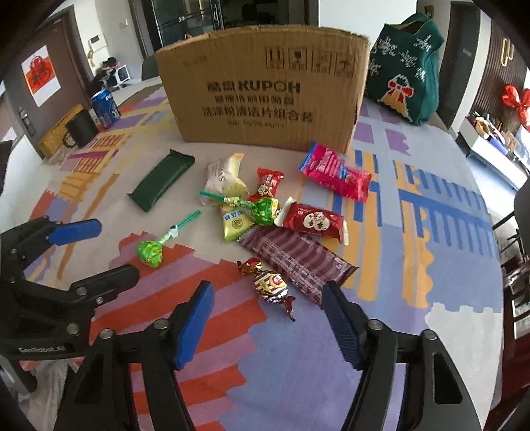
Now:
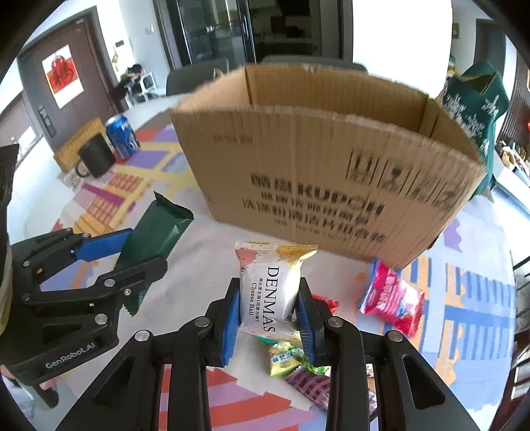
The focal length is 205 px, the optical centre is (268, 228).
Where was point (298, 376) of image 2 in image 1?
[252, 237]
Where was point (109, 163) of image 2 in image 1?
[93, 133]
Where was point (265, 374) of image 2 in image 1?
[221, 241]
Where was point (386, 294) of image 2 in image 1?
[324, 160]
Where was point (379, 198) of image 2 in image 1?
[294, 78]
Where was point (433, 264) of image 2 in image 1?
[379, 158]
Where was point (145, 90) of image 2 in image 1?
[120, 82]
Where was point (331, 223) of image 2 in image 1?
[268, 110]
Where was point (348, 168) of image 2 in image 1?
[267, 60]
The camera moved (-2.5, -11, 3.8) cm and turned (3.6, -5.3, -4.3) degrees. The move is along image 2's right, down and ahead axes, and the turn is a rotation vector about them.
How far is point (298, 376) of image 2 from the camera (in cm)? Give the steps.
Match in image 1: (252, 237)
Lens distortion: too large to triangulate
Depth ≈ 14.1 cm
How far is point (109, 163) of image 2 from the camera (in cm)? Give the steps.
Match in image 1: (93, 133)
Lens distortion: too large to triangulate
Depth ≈ 39.0 cm
